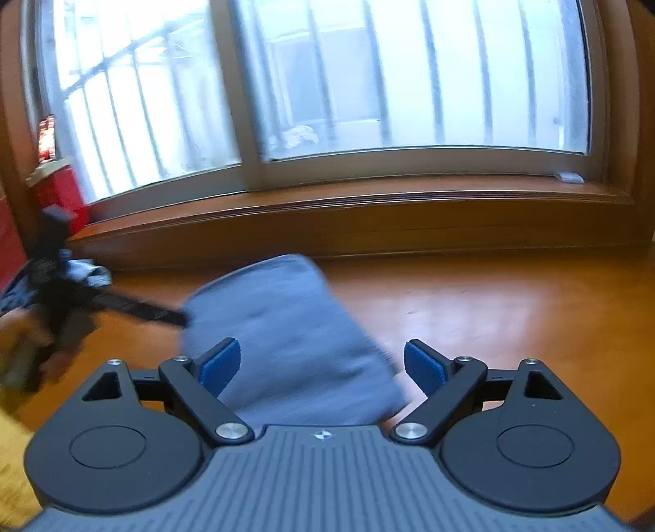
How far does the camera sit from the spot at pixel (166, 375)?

7.1 cm

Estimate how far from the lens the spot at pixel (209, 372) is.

9.1 cm

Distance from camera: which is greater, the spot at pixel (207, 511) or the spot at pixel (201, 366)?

the spot at pixel (201, 366)

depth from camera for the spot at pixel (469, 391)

6.5 cm

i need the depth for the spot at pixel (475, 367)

7.7 cm

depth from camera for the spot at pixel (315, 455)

4.6 cm

